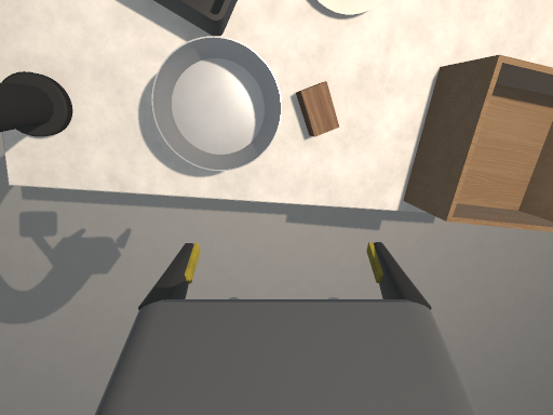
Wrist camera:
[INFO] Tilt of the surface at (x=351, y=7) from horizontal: 23°
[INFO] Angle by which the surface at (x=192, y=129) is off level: 0°
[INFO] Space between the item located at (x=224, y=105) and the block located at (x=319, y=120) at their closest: 4.9 cm
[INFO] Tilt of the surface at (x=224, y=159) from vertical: 10°
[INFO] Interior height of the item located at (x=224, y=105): 8.9 cm
